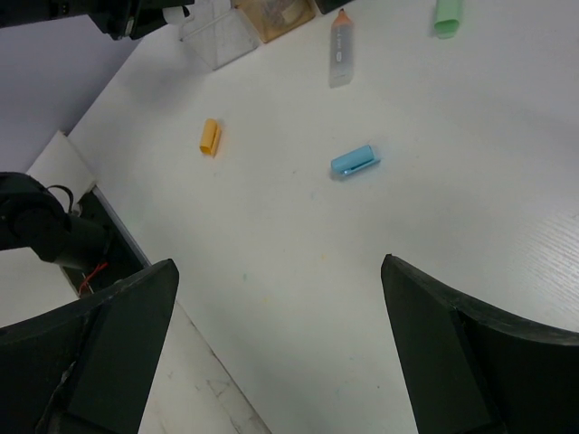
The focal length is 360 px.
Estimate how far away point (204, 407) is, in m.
0.33
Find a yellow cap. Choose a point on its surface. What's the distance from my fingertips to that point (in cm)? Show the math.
Where the fingertips would meet: pixel (278, 265), depth ≈ 14.9 cm
Yellow cap: pixel (212, 131), depth ≈ 42.7 cm
Forward = object depth - fingertip depth = 42.7 - 14.9 = 27.8 cm
Right of the fingertips ≈ -8.9 cm
Down from the fingertips ≈ -12.5 cm
Straight-line distance = √(forward² + right² + down²) = √(27.8² + (-8.9)² + (-12.5)²) = 31.8 cm
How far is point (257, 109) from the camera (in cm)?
42.8
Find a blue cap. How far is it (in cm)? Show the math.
Location: (360, 158)
Opposite edges: (333, 170), (373, 153)
Size in pixels = √((373 - 333)² + (170 - 153)²) = 43 px
Actual size ≈ 3.9 cm
Distance from the camera = focal length · actual size / size in pixels = 360 · 3.9 / 43 = 32.7 cm
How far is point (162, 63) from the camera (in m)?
0.55
